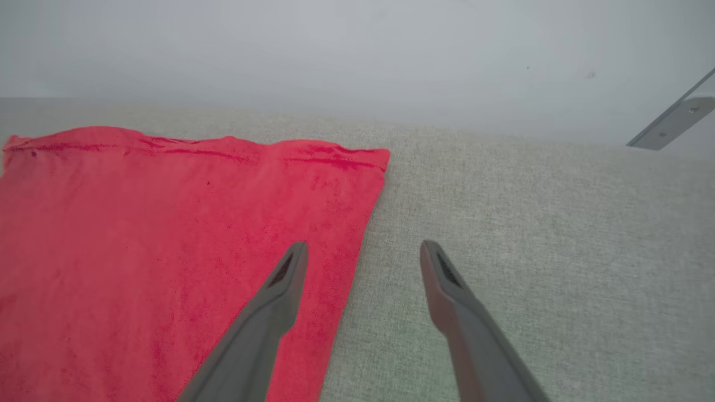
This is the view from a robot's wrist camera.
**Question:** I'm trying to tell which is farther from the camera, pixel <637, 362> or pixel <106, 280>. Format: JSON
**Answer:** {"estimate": "pixel <106, 280>"}

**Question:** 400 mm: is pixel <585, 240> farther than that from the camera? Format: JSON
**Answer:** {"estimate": false}

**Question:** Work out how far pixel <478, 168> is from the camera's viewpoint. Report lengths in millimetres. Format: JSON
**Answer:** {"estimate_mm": 204}

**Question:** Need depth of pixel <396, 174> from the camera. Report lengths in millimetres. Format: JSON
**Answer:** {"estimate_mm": 206}

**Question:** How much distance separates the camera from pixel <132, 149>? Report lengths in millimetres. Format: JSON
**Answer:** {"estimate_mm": 248}

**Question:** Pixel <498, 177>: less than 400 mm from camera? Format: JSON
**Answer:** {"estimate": true}

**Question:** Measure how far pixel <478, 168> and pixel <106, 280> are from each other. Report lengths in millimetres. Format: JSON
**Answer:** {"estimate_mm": 270}

